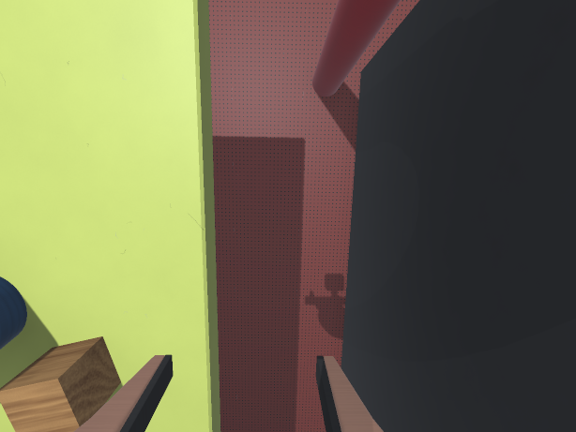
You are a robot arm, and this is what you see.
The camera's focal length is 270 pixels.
Tell me the distance between the block at (60, 390) and the surface at (537, 35). I need it in inches.
Answer:
~18.9 in
Tell me the distance between the camera and the block at (60, 390). I need it in inches.
Answer:
~6.3 in
If I'm looking through this camera, how far away is the surface at (362, 125)? I need it in inches.
Answer:
~33.3 in
